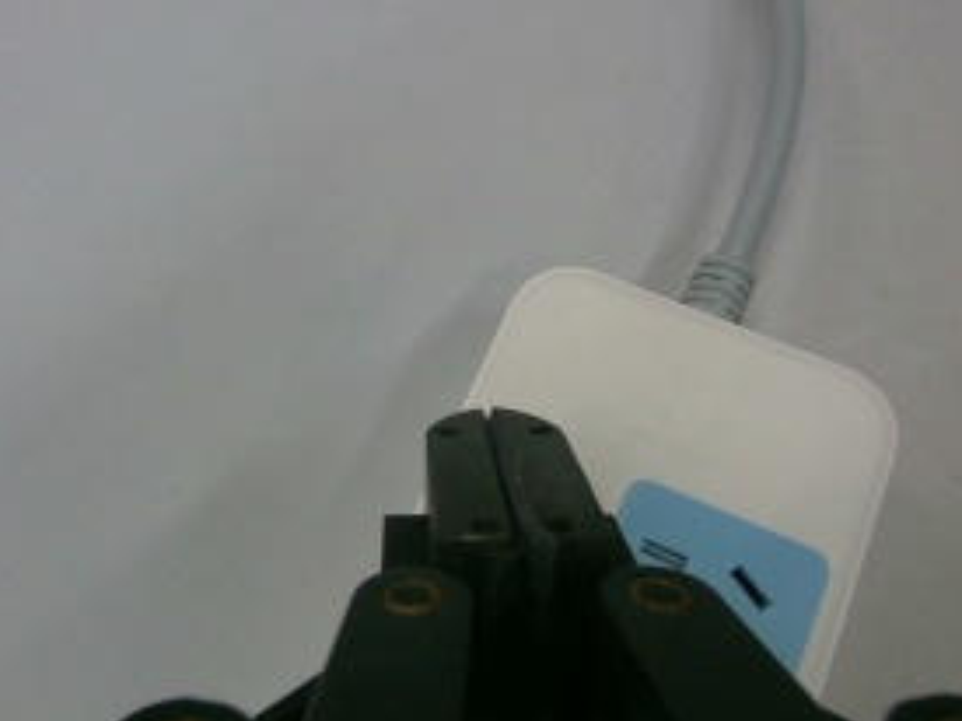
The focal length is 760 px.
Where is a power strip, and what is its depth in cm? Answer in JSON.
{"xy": [732, 435], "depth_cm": 13.2}
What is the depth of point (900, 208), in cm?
17.5
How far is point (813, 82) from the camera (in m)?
0.186
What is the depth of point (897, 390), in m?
0.162
